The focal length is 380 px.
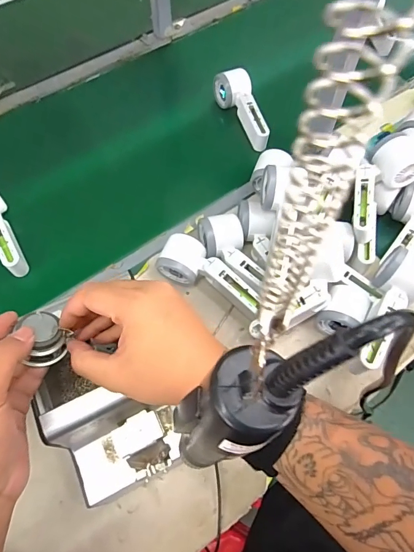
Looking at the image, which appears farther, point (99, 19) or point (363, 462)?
point (99, 19)

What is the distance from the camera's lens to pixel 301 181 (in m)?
0.51

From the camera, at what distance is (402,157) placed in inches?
20.56

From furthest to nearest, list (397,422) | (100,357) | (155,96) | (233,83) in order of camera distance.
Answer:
1. (397,422)
2. (155,96)
3. (233,83)
4. (100,357)

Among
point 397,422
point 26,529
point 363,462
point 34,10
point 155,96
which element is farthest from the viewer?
point 397,422

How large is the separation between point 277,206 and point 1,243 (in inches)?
15.25

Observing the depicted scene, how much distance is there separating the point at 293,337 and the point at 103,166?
0.48 m

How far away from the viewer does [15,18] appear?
0.92 m

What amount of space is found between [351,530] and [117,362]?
19.9 centimetres

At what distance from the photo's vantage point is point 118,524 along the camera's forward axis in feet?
1.33

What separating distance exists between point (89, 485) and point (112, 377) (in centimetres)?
14.6

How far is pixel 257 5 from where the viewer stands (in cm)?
90.8

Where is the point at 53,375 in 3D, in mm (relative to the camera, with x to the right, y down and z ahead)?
(-154, 99, 376)

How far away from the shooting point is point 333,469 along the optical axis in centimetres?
25.7

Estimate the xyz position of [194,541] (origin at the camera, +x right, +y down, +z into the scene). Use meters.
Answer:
(-0.013, 0.280, 0.397)

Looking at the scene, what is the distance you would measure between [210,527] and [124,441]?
148 millimetres

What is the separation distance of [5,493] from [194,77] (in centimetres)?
85.7

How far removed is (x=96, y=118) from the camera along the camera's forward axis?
0.74m

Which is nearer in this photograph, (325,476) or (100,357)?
(325,476)

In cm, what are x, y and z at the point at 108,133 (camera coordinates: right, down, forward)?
(-19.3, -27.9, 73.7)

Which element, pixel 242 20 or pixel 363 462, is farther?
pixel 242 20

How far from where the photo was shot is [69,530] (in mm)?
405

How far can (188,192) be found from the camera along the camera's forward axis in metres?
0.82
